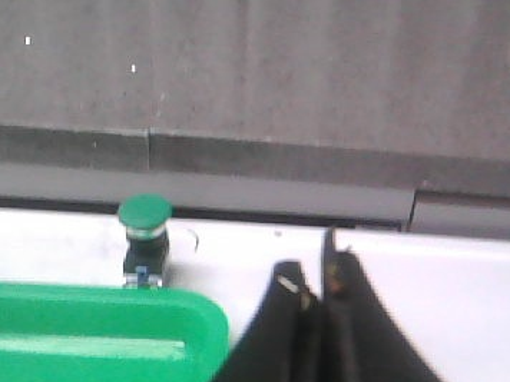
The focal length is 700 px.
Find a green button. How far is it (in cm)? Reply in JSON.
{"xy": [145, 211], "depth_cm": 51.1}
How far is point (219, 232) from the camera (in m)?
0.609
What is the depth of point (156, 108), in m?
0.599
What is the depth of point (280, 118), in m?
0.600
